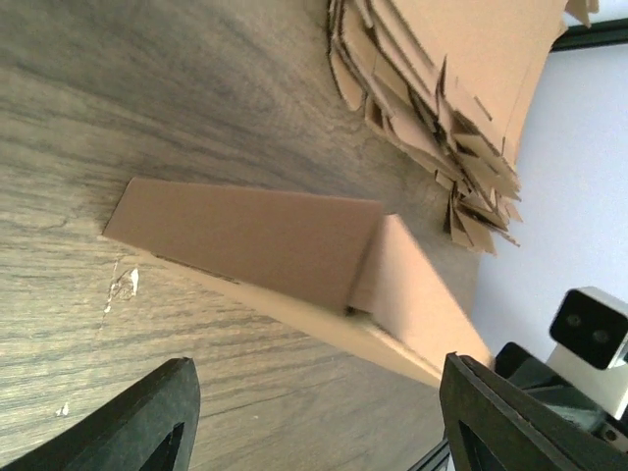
the paper box @ (265, 235) range from camera (centimetres): 12.1
less depth (point (201, 345) vs point (479, 265)): point (201, 345)
farther object (point (516, 237) | point (120, 371)): point (516, 237)
measured depth of point (255, 335) (centimetres): 25.9
point (100, 318) camera depth (centimetres): 17.6
distance camera to point (206, 268) (centimetres): 13.0
the paper box @ (265, 235) / point (516, 237) distance (centimetres): 68.3
distance from point (255, 335) to point (479, 265) (centimetres): 57.6
